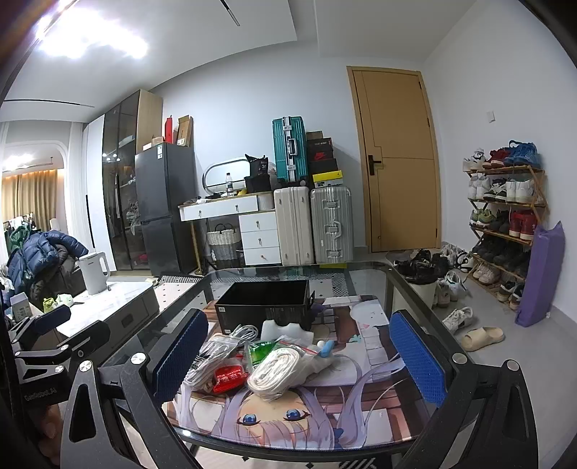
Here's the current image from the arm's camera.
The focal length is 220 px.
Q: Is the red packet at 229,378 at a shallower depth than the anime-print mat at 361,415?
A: nope
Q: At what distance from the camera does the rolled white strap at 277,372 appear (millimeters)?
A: 263 mm
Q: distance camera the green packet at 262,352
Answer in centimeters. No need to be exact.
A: 32 cm
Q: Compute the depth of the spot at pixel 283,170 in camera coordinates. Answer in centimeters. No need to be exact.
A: 183 cm
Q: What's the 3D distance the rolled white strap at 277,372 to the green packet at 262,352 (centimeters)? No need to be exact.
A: 6 cm
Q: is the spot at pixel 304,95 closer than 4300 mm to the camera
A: yep
